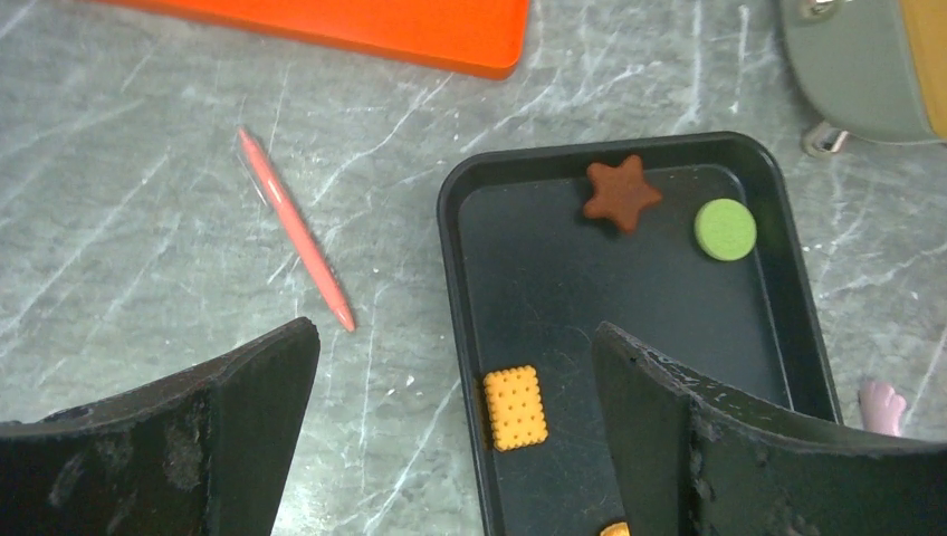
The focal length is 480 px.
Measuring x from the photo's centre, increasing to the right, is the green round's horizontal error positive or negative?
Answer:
Positive.
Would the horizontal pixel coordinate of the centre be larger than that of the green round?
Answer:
No.
